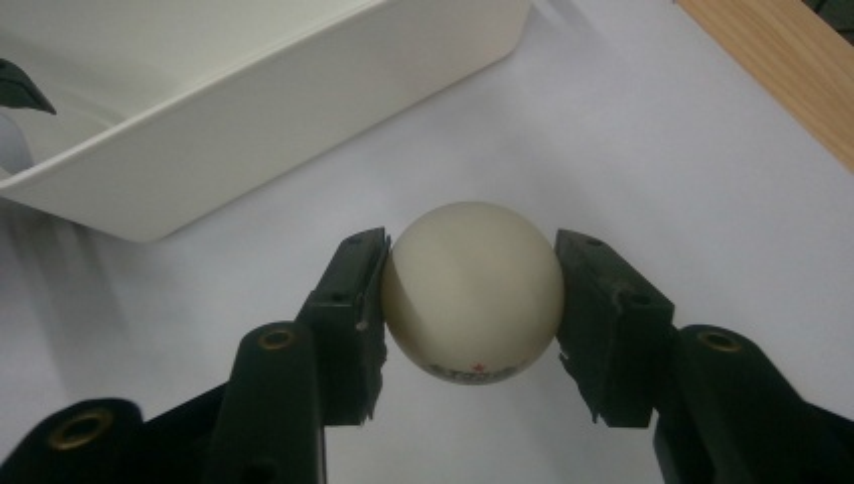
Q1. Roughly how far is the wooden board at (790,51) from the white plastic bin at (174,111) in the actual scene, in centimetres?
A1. 36.9cm.

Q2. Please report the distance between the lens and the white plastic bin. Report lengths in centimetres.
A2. 16.8cm.

